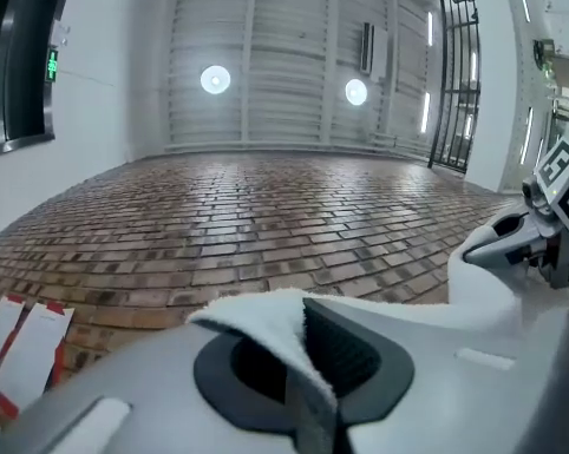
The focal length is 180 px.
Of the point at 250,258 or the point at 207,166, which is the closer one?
the point at 250,258

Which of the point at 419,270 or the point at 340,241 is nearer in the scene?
the point at 419,270

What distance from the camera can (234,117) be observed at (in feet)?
9.695

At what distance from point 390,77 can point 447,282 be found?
4611 mm

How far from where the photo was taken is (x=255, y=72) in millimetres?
2584

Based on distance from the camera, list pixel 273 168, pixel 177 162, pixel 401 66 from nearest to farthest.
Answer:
pixel 273 168 → pixel 177 162 → pixel 401 66

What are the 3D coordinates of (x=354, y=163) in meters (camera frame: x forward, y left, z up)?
(2.160, -0.926, 0.842)

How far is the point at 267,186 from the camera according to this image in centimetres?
111.3

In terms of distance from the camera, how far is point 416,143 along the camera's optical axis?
3.529 metres

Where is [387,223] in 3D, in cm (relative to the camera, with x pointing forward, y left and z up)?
(71.7, -45.7, 1.2)

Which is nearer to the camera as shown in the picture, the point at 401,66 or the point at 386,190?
the point at 386,190

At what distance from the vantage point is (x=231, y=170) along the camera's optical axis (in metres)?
1.520

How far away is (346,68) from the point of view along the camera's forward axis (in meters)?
2.738

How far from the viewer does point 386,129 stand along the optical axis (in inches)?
132.82

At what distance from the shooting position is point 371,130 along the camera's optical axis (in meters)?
3.497

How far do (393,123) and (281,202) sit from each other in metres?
4.217

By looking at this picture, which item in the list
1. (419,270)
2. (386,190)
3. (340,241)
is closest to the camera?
(419,270)

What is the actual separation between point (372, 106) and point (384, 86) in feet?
1.994

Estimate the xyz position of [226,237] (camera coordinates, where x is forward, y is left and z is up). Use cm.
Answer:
(59.9, 20.0, -3.7)

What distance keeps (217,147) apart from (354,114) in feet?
9.600

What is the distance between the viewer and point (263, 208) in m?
0.820

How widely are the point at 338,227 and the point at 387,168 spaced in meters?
1.906

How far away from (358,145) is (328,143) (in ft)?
2.167
